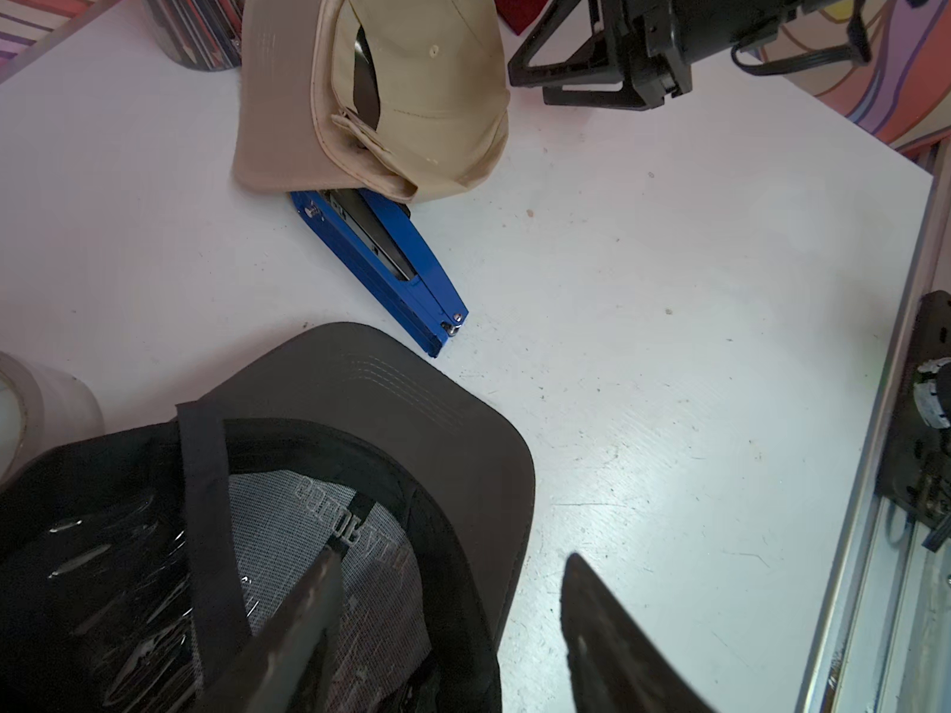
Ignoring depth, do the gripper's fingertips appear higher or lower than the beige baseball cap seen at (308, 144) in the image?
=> lower
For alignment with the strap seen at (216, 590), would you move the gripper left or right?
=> left
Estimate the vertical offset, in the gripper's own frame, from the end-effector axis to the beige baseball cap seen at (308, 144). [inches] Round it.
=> 3 up
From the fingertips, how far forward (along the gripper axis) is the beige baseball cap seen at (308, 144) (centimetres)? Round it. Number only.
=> 24
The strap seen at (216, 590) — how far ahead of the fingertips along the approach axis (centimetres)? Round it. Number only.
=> 4
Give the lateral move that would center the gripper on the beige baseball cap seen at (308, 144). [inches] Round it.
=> 4 to the left
